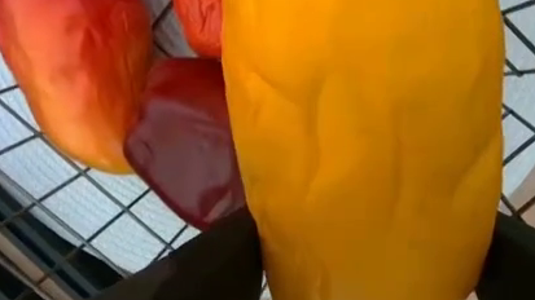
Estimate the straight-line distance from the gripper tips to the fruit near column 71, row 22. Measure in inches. 5.7
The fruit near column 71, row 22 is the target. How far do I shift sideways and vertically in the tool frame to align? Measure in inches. left 4.4 / up 1.8
